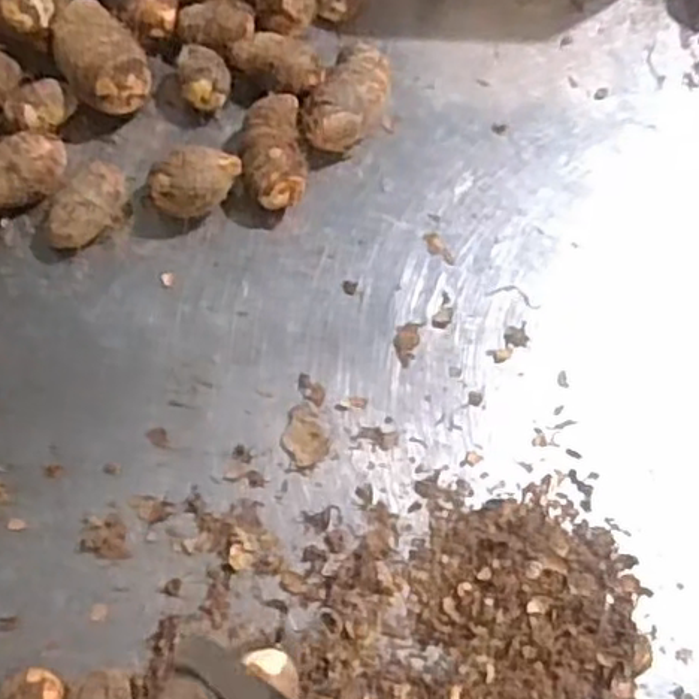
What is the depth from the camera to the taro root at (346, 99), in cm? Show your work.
Edge pixels: (384, 54), (314, 154)
Physical span across the line of sight: about 8.6 cm
Apparent span = sqrt((384 - 314)^2 + (154 - 54)^2) = 122 px
Focal length: about 860 px
Depth = focal length * physical span / apparent span = 860 * 8.6 / 122 = 60.6 cm
